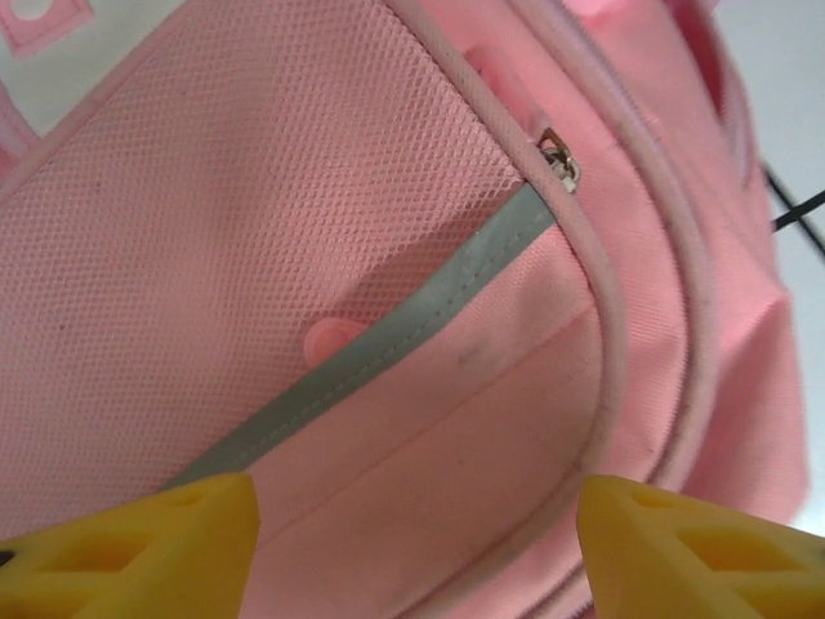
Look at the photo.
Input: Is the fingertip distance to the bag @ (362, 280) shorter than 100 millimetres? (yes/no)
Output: Yes.
